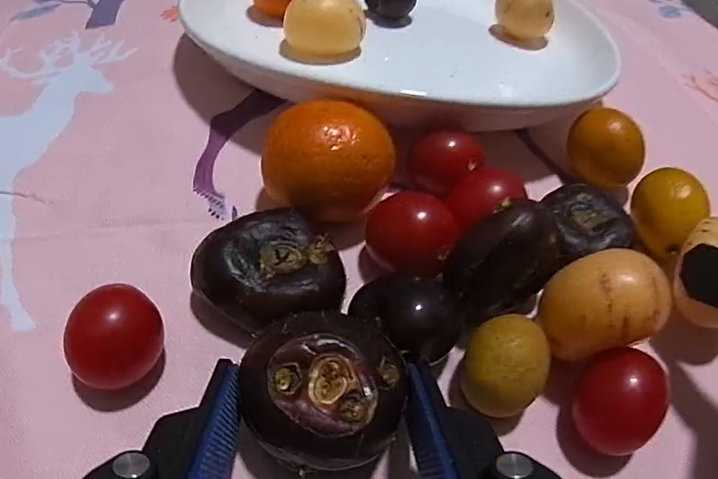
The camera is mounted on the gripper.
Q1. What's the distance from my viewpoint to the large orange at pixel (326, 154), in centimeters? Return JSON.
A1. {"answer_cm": 15.5}

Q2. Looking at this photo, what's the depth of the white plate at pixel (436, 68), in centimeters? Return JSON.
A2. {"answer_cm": 24.5}

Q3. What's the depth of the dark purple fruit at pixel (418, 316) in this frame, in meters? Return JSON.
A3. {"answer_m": 0.129}

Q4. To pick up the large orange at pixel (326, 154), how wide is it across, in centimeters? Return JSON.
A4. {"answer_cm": 4.3}

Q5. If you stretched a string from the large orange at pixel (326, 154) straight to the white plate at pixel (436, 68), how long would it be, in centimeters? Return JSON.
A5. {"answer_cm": 12.8}

